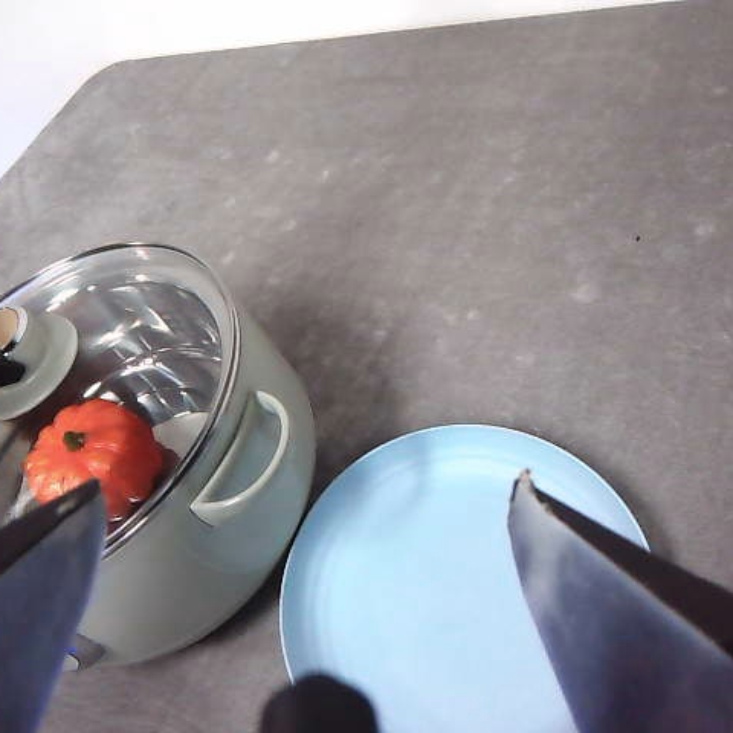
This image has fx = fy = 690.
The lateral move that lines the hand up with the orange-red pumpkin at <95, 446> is 0.126m to the left.
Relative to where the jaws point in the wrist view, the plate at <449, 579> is 0.183m down.
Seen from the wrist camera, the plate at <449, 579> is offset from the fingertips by 0.080m to the right.
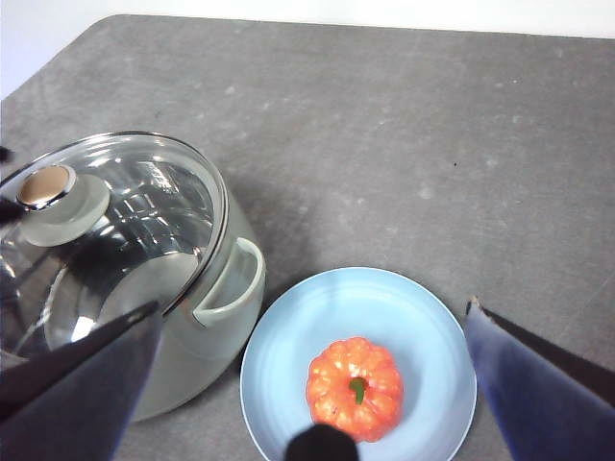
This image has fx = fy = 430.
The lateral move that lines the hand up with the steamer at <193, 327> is 0.090m to the left.
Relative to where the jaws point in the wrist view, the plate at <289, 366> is 0.192m down.
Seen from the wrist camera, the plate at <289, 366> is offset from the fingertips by 0.023m to the left.
